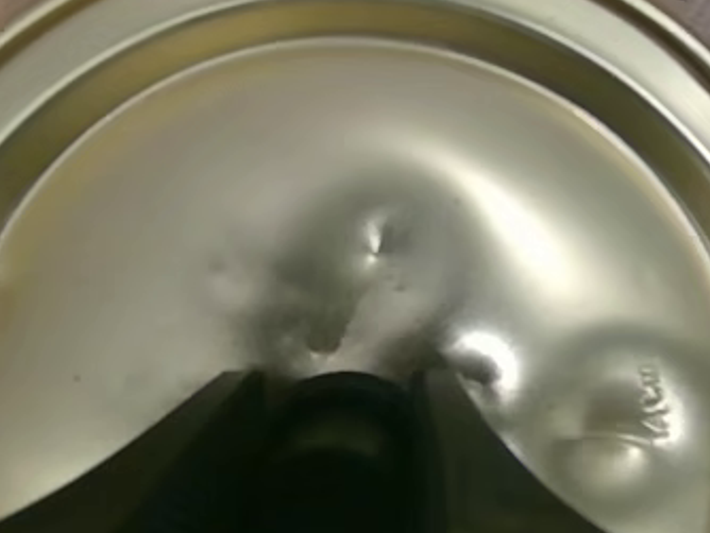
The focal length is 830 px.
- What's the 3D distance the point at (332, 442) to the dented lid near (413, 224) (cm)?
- 3.9 cm
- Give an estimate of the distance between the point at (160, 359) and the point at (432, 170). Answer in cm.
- 5.6 cm
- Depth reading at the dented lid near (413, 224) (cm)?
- 13.9 cm
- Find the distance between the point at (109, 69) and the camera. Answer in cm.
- 13.5 cm
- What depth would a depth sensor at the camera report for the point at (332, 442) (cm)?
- 12.4 cm
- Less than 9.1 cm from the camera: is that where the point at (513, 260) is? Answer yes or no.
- no
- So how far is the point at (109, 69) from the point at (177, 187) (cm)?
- 2.2 cm
